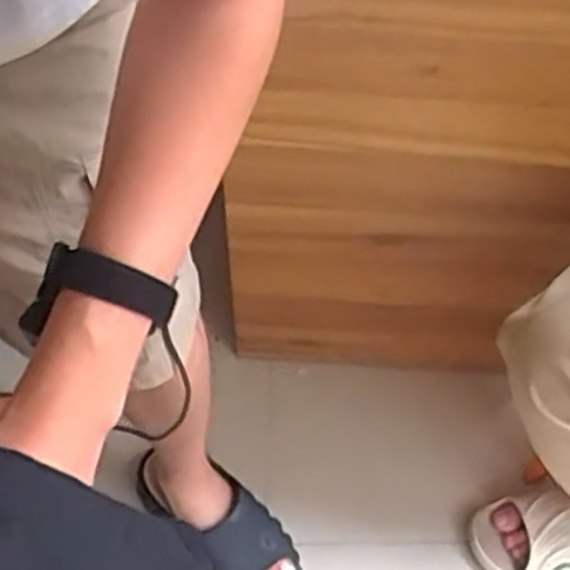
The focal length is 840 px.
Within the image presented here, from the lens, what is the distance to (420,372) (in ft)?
4.131

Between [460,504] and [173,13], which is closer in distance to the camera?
[173,13]

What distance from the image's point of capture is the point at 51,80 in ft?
1.804

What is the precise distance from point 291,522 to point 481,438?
11.73 inches

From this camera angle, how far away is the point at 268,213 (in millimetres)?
998

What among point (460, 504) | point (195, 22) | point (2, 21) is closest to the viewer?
point (195, 22)

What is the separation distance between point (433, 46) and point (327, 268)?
398 mm

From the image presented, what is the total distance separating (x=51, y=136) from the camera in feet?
1.851

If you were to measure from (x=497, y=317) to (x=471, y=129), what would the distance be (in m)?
0.341

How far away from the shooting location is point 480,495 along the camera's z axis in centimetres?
118.2

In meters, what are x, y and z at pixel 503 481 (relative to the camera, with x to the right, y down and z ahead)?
(0.306, 0.274, 1.183)

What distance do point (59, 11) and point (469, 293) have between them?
70.2 cm

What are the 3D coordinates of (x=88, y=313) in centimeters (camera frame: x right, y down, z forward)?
(-9.6, 1.3, 42.6)

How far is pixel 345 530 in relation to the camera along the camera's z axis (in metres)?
1.224

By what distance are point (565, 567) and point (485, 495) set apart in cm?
13.7

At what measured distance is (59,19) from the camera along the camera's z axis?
0.515 metres

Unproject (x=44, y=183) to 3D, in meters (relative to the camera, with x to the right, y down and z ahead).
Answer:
(-0.165, -0.071, 0.593)

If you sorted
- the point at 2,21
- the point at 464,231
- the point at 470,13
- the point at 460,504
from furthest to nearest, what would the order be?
the point at 460,504
the point at 464,231
the point at 470,13
the point at 2,21

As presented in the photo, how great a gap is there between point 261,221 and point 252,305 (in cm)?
20.1

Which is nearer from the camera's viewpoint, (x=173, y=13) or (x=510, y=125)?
(x=173, y=13)

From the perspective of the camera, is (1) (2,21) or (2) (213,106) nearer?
(2) (213,106)

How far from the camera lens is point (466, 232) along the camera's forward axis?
0.991 metres

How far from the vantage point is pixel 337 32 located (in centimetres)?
75.6
